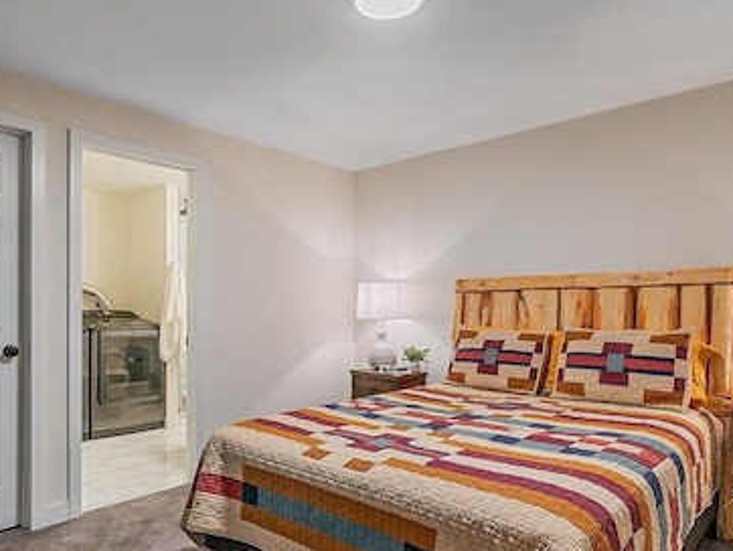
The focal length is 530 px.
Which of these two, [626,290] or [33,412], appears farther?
[626,290]

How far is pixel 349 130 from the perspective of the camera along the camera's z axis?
3.67 m

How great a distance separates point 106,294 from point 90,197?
1.02 meters

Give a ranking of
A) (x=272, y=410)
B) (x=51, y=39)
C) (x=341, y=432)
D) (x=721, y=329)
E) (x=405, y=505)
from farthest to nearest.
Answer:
(x=272, y=410) → (x=721, y=329) → (x=51, y=39) → (x=341, y=432) → (x=405, y=505)

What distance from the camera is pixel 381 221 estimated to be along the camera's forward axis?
14.8ft

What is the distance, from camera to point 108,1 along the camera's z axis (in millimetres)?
2117

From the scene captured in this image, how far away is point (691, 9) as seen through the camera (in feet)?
7.43

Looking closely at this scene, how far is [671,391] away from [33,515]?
330 cm

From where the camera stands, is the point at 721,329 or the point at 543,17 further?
the point at 721,329

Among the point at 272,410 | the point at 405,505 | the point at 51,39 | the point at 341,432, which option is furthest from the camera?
the point at 272,410

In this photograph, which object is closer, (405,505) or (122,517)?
(405,505)

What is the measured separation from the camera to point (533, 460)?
1.68 metres

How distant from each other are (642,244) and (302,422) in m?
2.33

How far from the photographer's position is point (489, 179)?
3912 mm

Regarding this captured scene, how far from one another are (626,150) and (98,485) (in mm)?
3960

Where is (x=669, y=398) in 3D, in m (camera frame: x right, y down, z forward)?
(1.47, 0.61, 2.60)

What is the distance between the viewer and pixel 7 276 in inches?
105

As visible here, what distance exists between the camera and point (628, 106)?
332cm

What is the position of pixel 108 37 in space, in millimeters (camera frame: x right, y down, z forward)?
(-1163, -1056, 2381)

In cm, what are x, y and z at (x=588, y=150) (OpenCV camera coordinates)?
(140, -77, 347)

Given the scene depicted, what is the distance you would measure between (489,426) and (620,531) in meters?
0.85

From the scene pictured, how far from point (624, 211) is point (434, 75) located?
4.80ft

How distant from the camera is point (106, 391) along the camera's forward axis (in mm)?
4597
